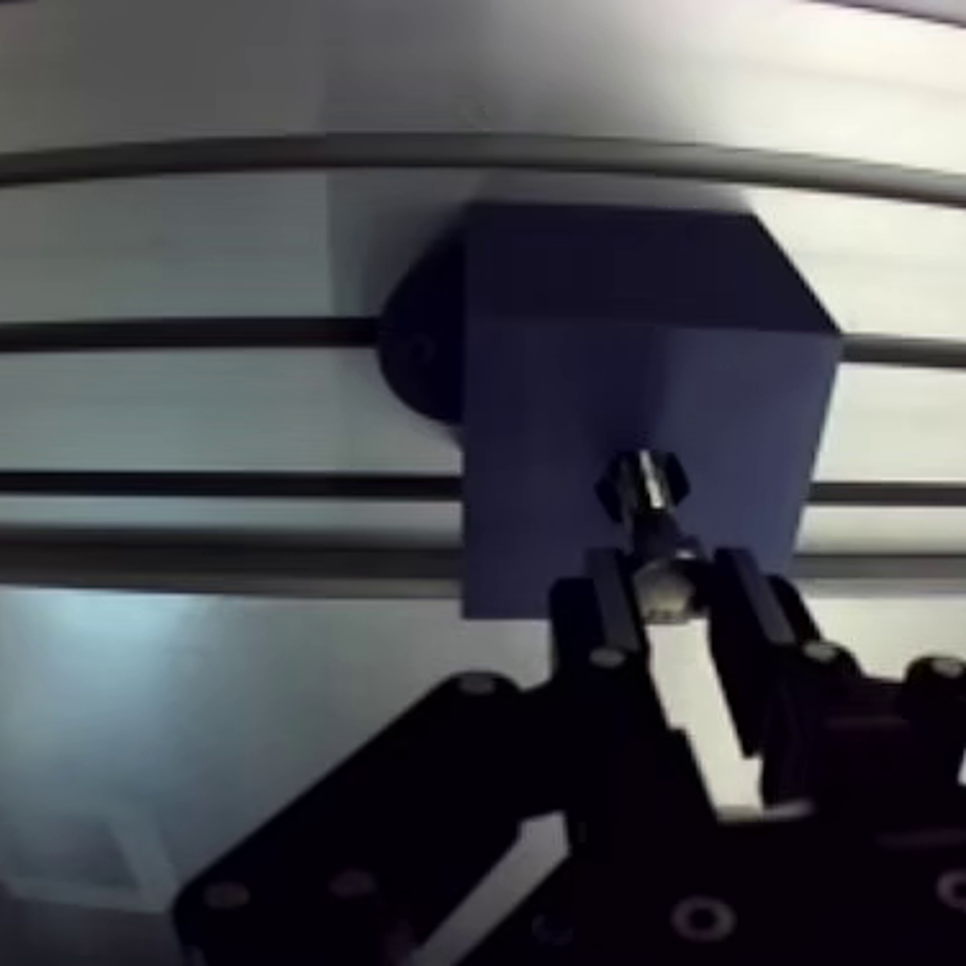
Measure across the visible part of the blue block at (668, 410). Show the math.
Real span ≈ 7.4 cm
Opposite edges: (464, 412), (827, 410)
Span in the image = √((827 − 464)² + (412 − 410)²) = 363 px
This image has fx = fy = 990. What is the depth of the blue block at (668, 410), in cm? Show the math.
Depth = focal length × real span ÷ span in the image = 990 × 7.4 ÷ 363 = 20.2 cm
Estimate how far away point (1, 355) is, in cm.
25.7
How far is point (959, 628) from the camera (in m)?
0.315
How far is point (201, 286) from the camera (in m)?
0.247
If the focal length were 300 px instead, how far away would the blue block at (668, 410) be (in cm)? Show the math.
Depth = focal length × real span ÷ span in the image = 300 × 7.4 ÷ 363 = 6.1 cm
